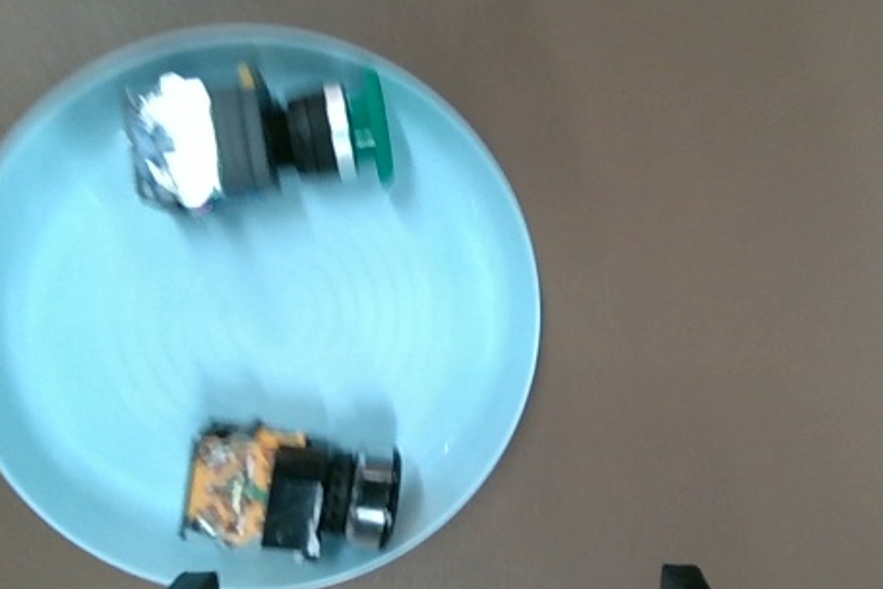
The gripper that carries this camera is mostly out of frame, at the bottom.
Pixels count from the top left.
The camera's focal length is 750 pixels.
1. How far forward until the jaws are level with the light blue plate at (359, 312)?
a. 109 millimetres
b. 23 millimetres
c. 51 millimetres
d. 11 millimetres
a.
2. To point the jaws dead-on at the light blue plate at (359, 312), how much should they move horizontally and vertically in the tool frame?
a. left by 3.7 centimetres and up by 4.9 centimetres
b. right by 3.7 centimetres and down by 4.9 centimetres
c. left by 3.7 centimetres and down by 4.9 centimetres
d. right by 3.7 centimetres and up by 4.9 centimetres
a.
